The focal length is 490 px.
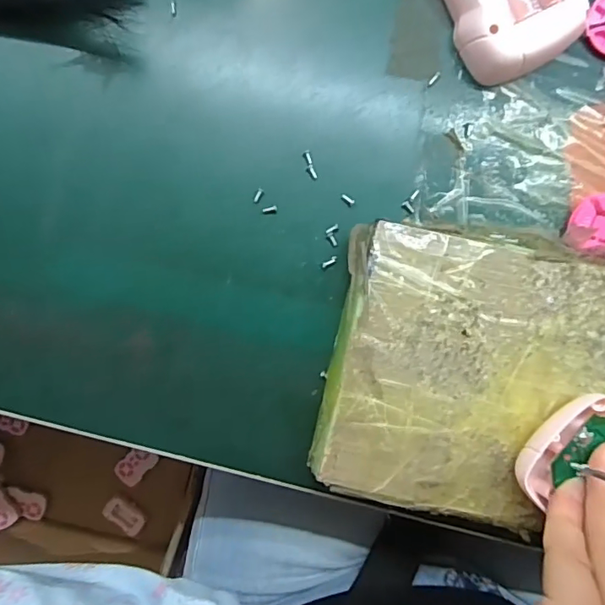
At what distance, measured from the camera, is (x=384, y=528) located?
1.181 feet

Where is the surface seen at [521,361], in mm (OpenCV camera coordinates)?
(95, 26, 225)

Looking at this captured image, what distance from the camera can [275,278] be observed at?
9.36 inches

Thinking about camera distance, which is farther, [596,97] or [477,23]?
[596,97]

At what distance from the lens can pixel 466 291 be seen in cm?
22.1

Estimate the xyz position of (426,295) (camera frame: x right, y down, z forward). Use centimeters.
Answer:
(5.3, -0.3, 21.9)

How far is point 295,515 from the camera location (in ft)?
1.164

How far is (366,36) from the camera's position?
24.1cm

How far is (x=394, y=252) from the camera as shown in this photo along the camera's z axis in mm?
217

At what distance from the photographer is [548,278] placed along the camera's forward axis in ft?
0.739

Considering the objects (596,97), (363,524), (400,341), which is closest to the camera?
(400,341)

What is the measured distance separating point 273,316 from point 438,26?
158 mm

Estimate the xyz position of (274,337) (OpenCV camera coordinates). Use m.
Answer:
(-0.015, 0.017, 0.239)

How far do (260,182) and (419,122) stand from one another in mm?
81

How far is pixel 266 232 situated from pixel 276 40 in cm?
9.2

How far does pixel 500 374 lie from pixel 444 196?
0.087m

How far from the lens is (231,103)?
23.2cm

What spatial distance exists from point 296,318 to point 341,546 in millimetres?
204

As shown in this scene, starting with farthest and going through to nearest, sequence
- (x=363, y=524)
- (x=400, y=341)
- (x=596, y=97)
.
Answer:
(x=363, y=524), (x=596, y=97), (x=400, y=341)

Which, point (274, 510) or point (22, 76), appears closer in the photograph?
point (22, 76)

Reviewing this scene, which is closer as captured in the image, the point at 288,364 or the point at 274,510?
the point at 288,364

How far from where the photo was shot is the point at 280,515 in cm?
35.5
